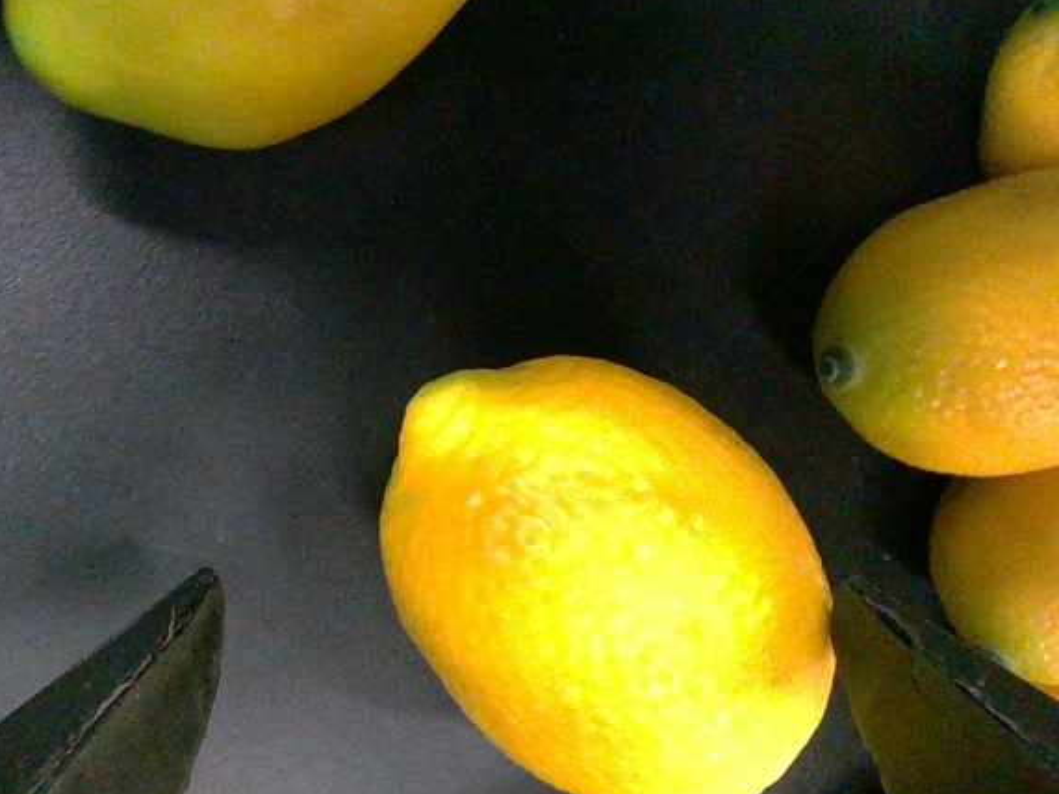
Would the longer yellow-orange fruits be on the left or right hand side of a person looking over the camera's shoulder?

right

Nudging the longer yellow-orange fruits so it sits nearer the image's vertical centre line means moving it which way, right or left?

left

